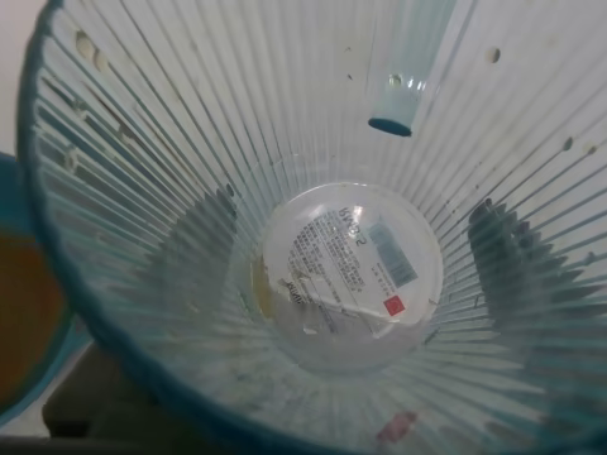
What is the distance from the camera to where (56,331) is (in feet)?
1.18

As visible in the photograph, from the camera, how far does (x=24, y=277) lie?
0.37 metres

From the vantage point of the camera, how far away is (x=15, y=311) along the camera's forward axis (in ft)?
1.17

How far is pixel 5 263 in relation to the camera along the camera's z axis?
372 mm

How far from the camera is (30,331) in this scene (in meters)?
0.35

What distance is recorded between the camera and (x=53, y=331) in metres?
0.36

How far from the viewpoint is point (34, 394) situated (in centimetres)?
32.9

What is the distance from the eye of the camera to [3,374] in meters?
0.33

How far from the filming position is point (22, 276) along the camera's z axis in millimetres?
372
